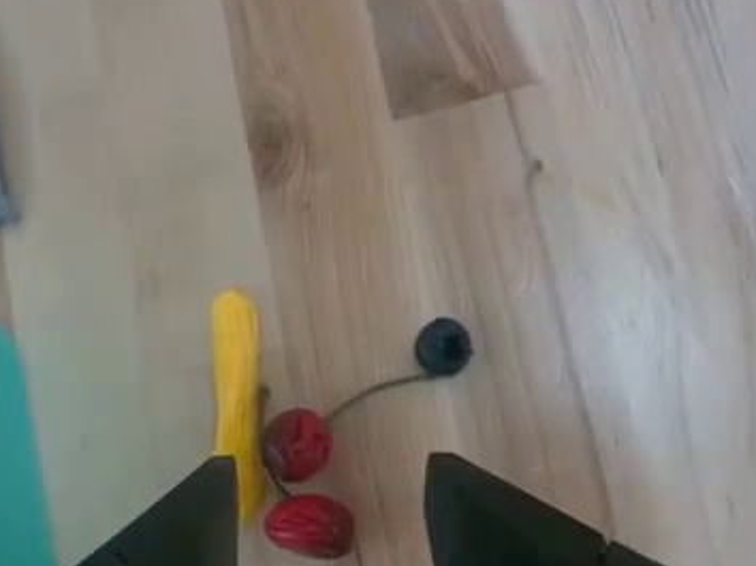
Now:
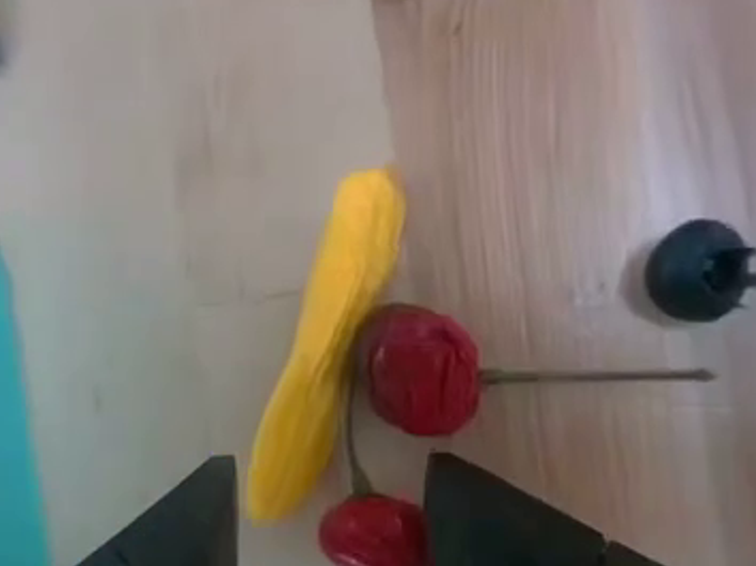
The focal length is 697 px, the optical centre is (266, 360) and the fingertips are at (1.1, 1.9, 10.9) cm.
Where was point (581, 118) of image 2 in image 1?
[380, 258]
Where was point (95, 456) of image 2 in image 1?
[84, 484]
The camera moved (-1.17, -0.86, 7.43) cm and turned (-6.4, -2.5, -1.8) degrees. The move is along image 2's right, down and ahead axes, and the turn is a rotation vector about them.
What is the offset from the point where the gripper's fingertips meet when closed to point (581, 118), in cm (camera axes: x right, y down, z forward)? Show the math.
Same point in image 1: (380, 258)
Lens distortion: small
With the camera's turn undone = (380, 258) rotated by (6.4, 2.5, 1.8) degrees = (419, 180)
Parallax in x = 419 − 581 = -162 px
Pixels from centre = 419 − 266 = 153 px
Depth = (focal length × move right − pixels from centre × move ahead) / parallax = (697 × (-1.17) − 153 × 7.43) / (-162) = (-815.49 − 1136.79) / (-162) = -1952.28 / (-162) = 12.1 cm
Right of the camera = (x − centre x) × depth / focal length = (581 − 266) × 12.1 / 697 = 5.5 cm
Down from the camera = (y − centre y) × depth / focal length = (118 − 360) × 12.1 / 697 = -4.2 cm
Offset = (right, down, depth) − fingertips = (5.5, -4.2, 12.1) − (1.1, 1.9, 10.9) = (4.4, -6.1, 1.2) cm
If I closed now, would that point be between the fingertips? no
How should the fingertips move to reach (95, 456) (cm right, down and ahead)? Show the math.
Same point in image 1: (84, 484)
Lens distortion: small
With the camera's turn undone = (84, 484) rotated by (6.4, 2.5, 1.8) degrees = (116, 399)
Parallax in y = 399 − 456 = -57 px
Pixels from centre = 399 − 360 = 39 px
Depth = (focal length × move down − pixels from centre × move ahead) / parallax = (697 × (-0.86) − 39 × 7.43) / (-57) = (-599.42 − 289.77) / (-57) = -889.19 / (-57) = 15.6 cm
Right of the camera = (x − centre x) × depth / focal length = (95 − 266) × 15.6 / 697 = -3.8 cm
Down from the camera = (y − centre y) × depth / focal length = (456 − 360) × 15.6 / 697 = 2.1 cm
Offset = (right, down, depth) − fingertips = (-3.8, 2.1, 15.6) − (1.1, 1.9, 10.9) = (-4.9, 0.2, 4.7) cm
If I closed now, would that point be between the fingertips? no
